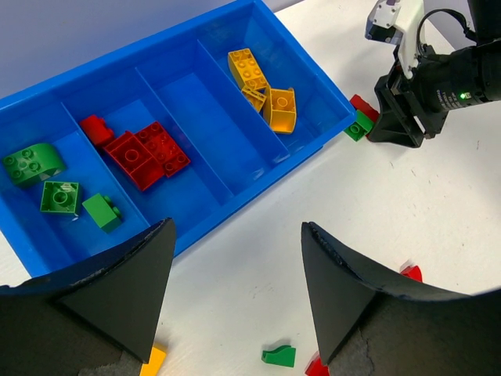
Query: To blur out the red lego located at (99, 135) for privacy, which half of the image can stay sharp, left or right?
Result: right
Query: Rotate the picture 90 degrees anticlockwise: which edge, top or bottom, is the red lego located at (99, 135) now closer to?
Result: bottom
